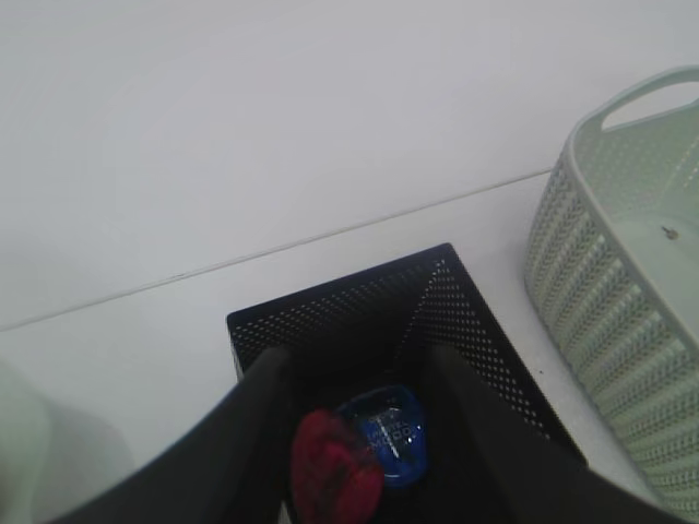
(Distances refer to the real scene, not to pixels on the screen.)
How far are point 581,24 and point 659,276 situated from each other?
236 mm

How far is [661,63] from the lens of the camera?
0.412 m

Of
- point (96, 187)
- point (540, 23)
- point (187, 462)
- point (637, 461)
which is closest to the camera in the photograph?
point (187, 462)

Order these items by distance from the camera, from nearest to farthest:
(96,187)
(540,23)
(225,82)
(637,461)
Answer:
(637,461)
(96,187)
(225,82)
(540,23)

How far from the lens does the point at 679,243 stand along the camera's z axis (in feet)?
1.020

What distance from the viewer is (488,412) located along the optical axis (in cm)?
8.9

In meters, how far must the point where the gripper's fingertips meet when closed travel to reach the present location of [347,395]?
0.105

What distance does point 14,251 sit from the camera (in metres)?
0.269

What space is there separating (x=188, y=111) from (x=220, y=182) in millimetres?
61

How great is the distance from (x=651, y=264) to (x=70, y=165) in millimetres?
328

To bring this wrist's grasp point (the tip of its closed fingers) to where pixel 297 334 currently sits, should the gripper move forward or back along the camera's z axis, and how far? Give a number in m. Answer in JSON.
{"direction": "forward", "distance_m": 0.039}

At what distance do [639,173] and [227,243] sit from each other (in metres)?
0.221

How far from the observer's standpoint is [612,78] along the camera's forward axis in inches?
15.62

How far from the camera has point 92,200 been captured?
11.47 inches

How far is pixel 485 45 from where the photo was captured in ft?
1.325

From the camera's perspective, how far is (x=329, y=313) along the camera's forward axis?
15.8cm

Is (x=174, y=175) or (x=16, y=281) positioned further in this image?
(x=174, y=175)

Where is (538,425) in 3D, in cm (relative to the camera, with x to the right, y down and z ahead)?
(5.1, 4.9, 14.6)

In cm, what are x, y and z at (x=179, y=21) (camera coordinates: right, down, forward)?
(-12.1, -15.8, 38.3)

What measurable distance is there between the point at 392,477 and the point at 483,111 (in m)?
0.249

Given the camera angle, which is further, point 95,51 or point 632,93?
point 95,51

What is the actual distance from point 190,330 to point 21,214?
0.373 ft

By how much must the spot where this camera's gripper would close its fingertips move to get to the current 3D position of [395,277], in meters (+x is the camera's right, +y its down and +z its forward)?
(0.011, -0.022, 0.042)

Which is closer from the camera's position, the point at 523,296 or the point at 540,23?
the point at 523,296

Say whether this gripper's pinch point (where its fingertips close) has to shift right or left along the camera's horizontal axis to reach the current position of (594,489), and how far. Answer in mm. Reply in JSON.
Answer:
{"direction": "right", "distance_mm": 28}

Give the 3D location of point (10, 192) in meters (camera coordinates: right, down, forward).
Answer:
(-0.181, -0.027, 0.289)

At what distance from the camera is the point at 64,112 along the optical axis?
325 mm
